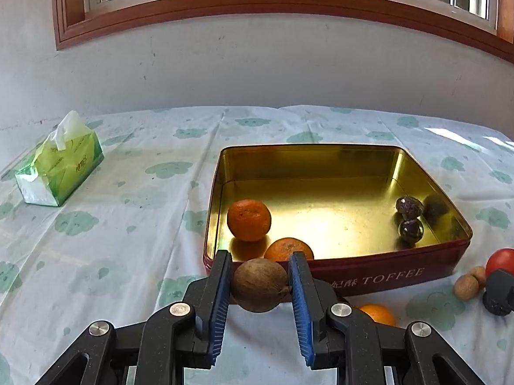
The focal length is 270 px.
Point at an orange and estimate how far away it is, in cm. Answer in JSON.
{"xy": [249, 218], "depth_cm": 23.8}
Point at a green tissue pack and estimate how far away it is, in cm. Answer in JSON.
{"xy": [69, 155], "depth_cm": 31.5}
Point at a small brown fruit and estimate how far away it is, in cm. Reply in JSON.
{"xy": [261, 281], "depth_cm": 10.3}
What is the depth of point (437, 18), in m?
0.49
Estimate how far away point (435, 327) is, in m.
0.17
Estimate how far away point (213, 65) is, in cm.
64.9
